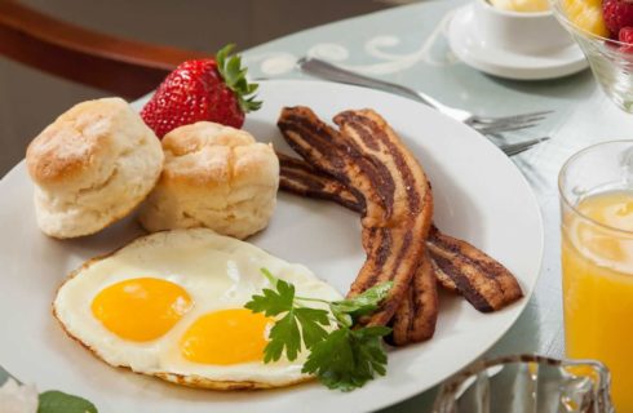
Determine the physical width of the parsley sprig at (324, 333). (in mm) 52 mm
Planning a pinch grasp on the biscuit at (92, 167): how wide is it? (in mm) 62 mm
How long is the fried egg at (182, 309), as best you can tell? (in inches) 5.4 in
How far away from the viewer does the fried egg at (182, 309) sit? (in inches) 30.7 in
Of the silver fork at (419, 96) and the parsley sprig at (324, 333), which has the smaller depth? the parsley sprig
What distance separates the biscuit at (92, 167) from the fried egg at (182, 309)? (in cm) 9.5 cm
